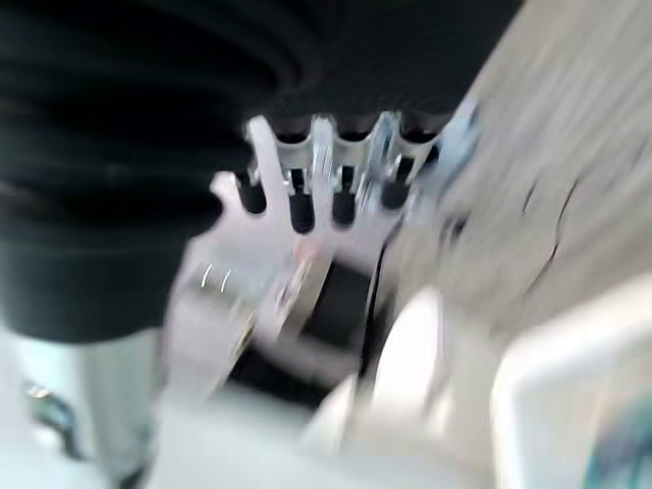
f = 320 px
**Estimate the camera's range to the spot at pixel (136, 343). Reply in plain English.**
Around 10 centimetres.

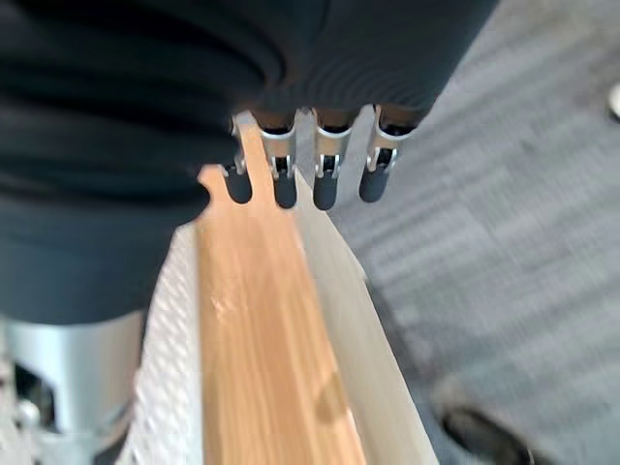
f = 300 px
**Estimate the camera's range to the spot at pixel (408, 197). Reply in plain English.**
Around 75 centimetres.

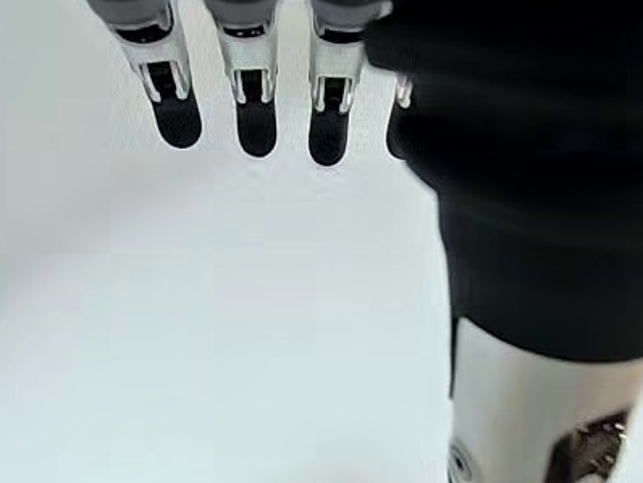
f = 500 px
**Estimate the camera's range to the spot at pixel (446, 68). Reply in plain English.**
Around 7 centimetres.

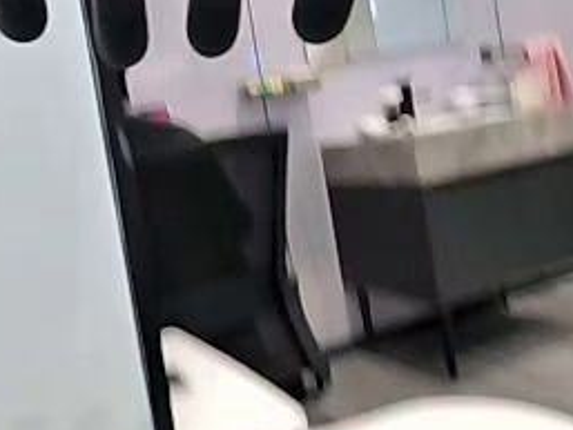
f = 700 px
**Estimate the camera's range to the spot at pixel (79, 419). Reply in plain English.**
Around 27 centimetres.

